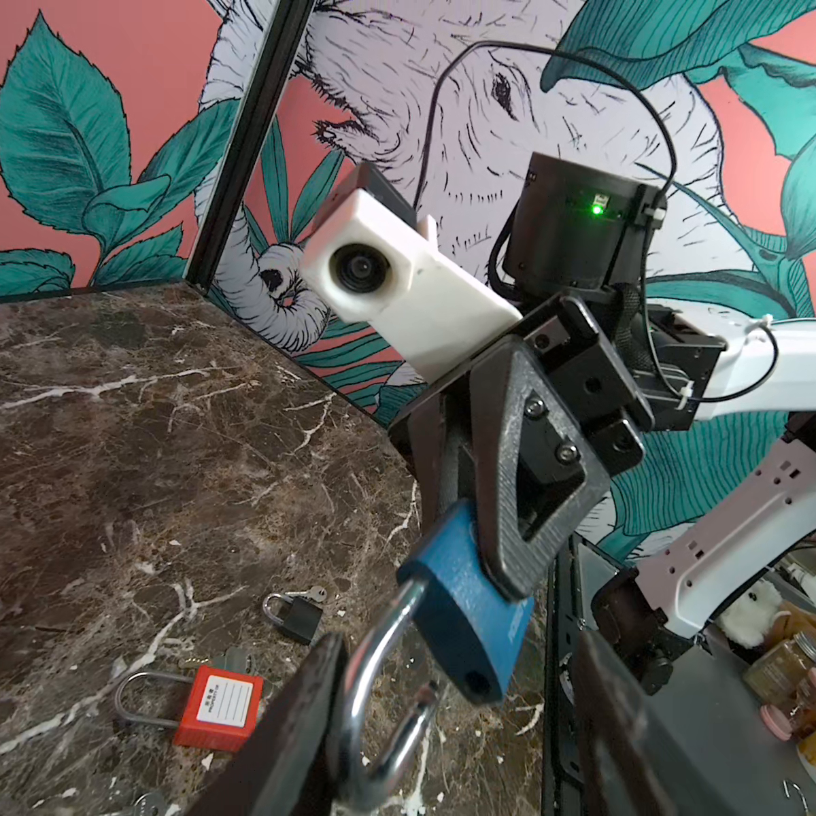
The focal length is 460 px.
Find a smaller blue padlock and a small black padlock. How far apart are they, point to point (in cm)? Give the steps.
Smaller blue padlock: pixel (470, 624), depth ≈ 10.6 cm
Small black padlock: pixel (298, 624), depth ≈ 38.9 cm
Offset in the image plane ≈ 19.1 cm
Depth offset = 38.9 - 10.6 = 28.3 cm
Straight-line distance = √(offset in the image plane² + depth offset²) = √(19.1² + 28.3²) = 34.1 cm
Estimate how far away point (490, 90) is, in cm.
64.3
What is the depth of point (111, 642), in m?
0.316
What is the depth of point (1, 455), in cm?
37.1
